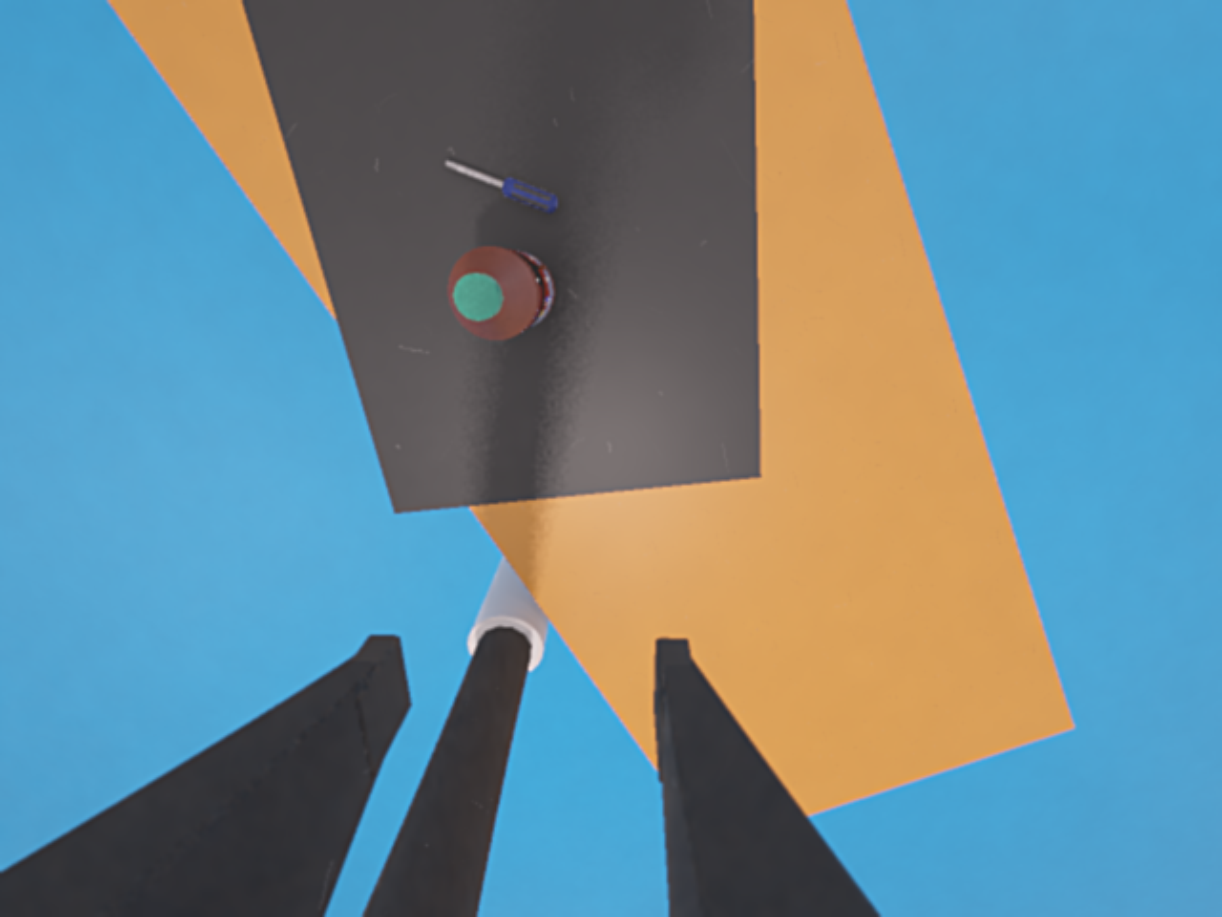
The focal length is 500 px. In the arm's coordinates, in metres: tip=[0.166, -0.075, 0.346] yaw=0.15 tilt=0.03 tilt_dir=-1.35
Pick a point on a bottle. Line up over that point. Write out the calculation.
Bottle: pixel (499, 293)
Spot straight below the gripper: (604, 352)
Offset right in the picture ≈ -0.066 m
Offset up in the picture ≈ 0.060 m
Picture right, in the arm's axes = (cos(yaw), sin(yaw)) = (cos(0.15), sin(0.15)) = (0.989, 0.149)
Picture up, in the arm's axes = (-sin(yaw), cos(yaw)) = (-0.149, 0.989)
Move = offset right · picture right + offset up · picture up = -0.066 · (0.989, 0.149) + 0.060 · (-0.149, 0.989) = (-0.074, 0.050) m
Target = tip + move = (0.166, -0.075) + (-0.074, 0.050) = (0.092, -0.025) m
Distance to move = √((-0.074)² + 0.050²) = 0.089 m
Lined up already (within 0.02 m)? 0.089 ≥ 0.02, so no
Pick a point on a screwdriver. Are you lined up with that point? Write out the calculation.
Screwdriver: pixel (514, 190)
Spot straight below the gripper: (604, 352)
Offset right in the picture ≈ -0.076 m
Offset up in the picture ≈ 0.141 m
Picture right, in the arm's axes = (cos(yaw), sin(yaw)) = (cos(0.15), sin(0.15)) = (0.989, 0.149)
Picture up, in the arm's axes = (-sin(yaw), cos(yaw)) = (-0.149, 0.989)
Move = offset right · picture right + offset up · picture up = -0.076 · (0.989, 0.149) + 0.141 · (-0.149, 0.989) = (-0.096, 0.128) m
Target = tip + move = (0.166, -0.075) + (-0.096, 0.128) = (0.070, 0.053) m
Distance to move = √((-0.096)² + 0.128²) = 0.160 m
Lined up (within 0.02 m)? 0.160 ≥ 0.02, so no
